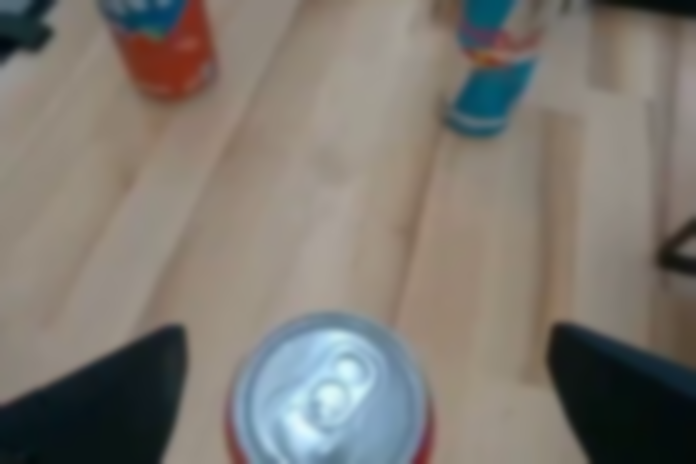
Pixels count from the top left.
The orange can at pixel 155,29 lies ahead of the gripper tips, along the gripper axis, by 24.7 cm.
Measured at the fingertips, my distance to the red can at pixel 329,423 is 4.3 cm.
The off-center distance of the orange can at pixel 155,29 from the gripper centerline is 11.7 cm left.
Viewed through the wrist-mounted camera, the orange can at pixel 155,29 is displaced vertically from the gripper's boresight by 7.5 cm up.
